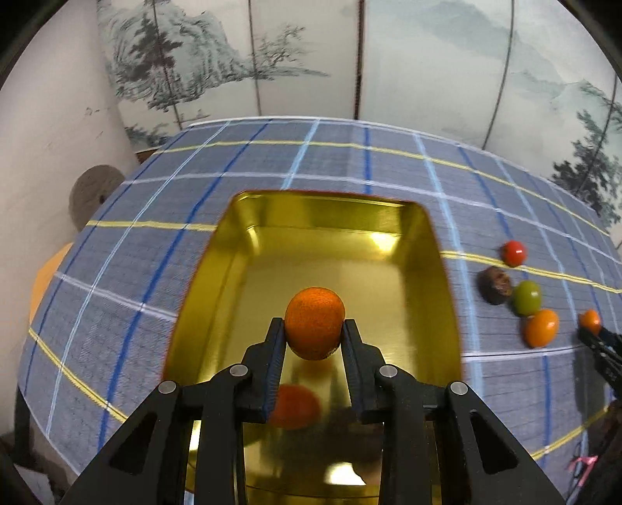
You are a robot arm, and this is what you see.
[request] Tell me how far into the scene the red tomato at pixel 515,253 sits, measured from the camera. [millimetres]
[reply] 196 millimetres
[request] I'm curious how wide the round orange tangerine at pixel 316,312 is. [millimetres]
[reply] 28 millimetres
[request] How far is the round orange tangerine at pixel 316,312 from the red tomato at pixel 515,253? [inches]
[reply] 9.7 inches
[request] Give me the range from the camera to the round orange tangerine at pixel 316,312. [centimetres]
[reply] 10.8 centimetres
